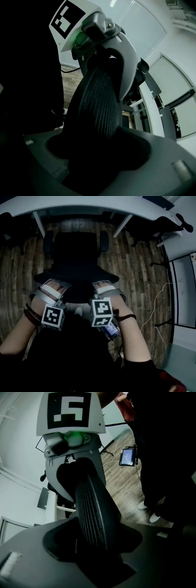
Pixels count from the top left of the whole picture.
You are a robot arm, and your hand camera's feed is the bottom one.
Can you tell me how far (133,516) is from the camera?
0.913 m

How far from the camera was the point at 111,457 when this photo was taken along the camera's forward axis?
167.2cm

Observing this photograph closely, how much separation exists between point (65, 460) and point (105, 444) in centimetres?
235.8

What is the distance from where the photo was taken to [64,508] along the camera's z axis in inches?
49.98

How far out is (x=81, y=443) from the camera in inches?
3.82

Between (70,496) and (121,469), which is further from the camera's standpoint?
(121,469)

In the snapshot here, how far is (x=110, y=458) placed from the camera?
169.6cm

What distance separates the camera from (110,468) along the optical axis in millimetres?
1553

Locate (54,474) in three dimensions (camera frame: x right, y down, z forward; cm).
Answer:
(-9.5, -3.4, 11.1)

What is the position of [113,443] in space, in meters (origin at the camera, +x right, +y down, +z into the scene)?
(0.596, -1.709, 1.882)

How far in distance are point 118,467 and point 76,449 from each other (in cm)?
151.5

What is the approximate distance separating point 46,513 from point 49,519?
1.220 feet

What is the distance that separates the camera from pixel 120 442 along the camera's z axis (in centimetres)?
169.5

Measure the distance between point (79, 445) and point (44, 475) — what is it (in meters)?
1.444

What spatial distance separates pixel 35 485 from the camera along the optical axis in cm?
143.2

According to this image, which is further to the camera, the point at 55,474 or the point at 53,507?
the point at 53,507

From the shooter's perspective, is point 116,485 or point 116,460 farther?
point 116,460
